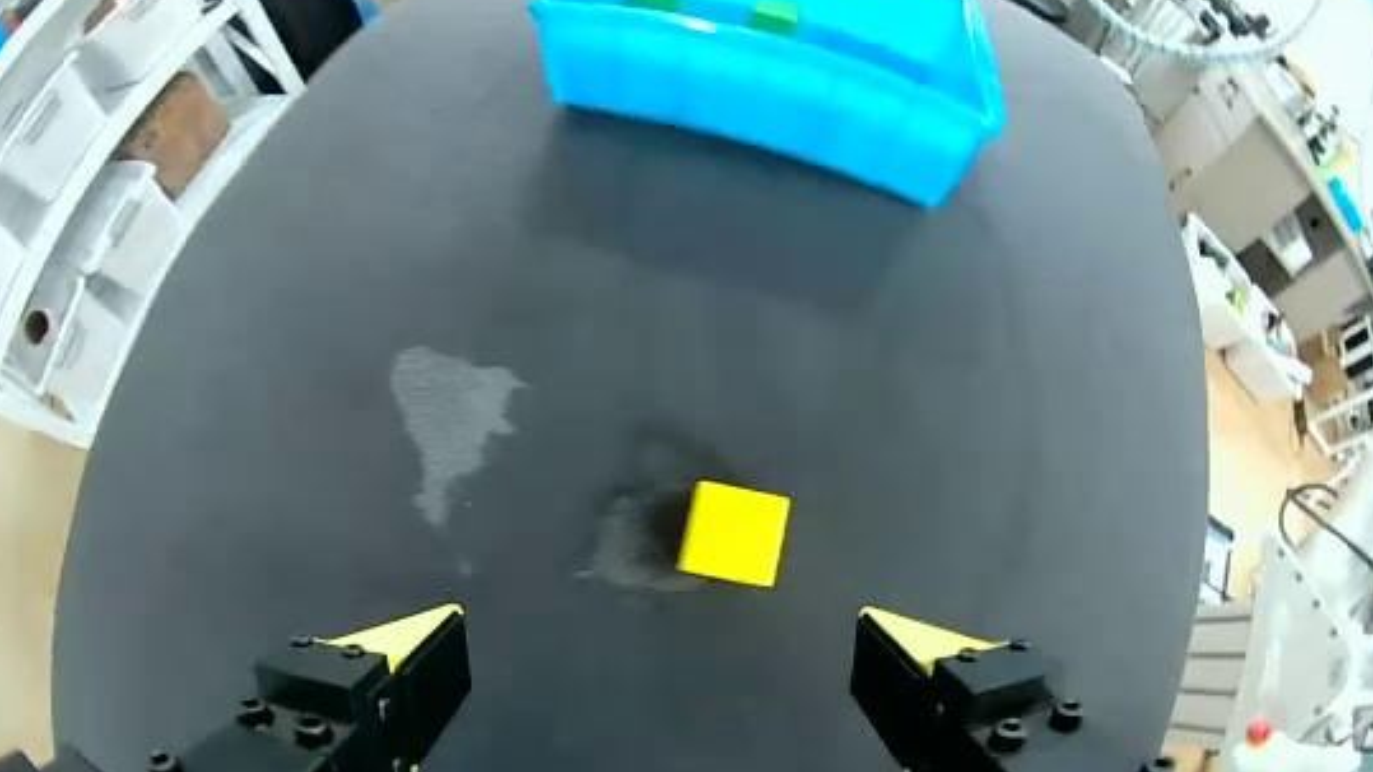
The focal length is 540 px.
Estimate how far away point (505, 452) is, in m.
0.205
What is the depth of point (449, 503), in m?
0.198
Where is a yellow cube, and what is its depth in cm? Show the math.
Pixel: (732, 526)
Edge pixels: (685, 524), (780, 543)
Size in the image = sqrt((780 - 685)**2 + (543 - 524)**2) = 97 px
True size ~ 3.2 cm
Depth = focal length * true size / size in the image = 540 * 3.2 / 97 = 17.8 cm
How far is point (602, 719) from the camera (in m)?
0.177
